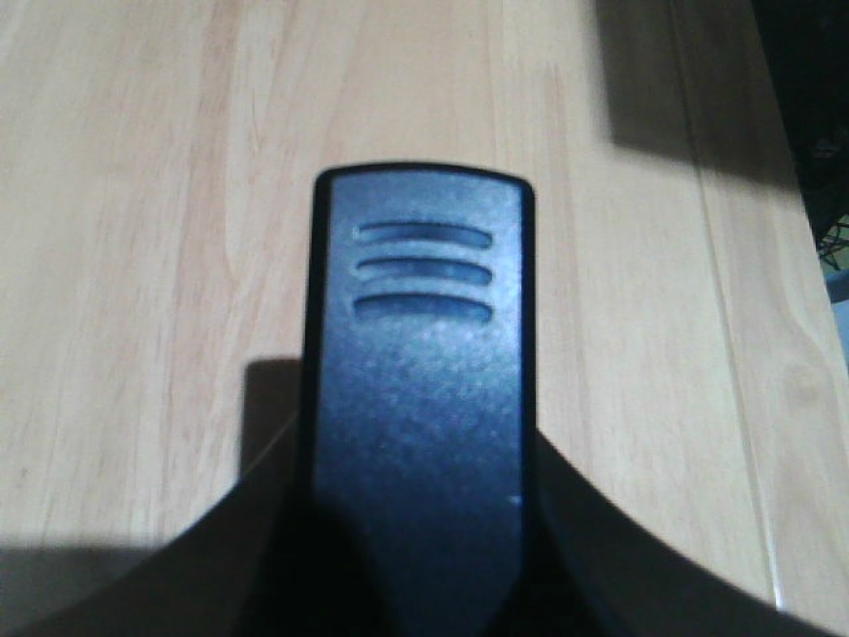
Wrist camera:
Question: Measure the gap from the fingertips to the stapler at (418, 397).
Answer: 0.048 metres

